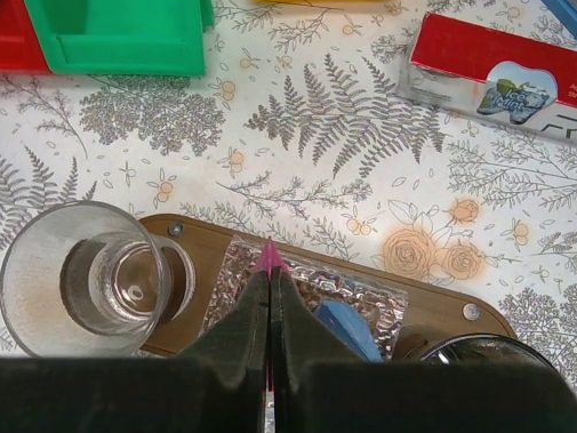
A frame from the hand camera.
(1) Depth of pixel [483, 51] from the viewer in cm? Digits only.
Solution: 31.7
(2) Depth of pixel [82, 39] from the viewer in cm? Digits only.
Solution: 32.5
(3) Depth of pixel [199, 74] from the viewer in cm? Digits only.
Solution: 34.1
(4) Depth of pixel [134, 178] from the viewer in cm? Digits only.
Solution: 35.8
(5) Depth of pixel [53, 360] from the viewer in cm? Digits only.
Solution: 3.4
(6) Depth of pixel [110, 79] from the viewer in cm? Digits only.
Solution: 36.9
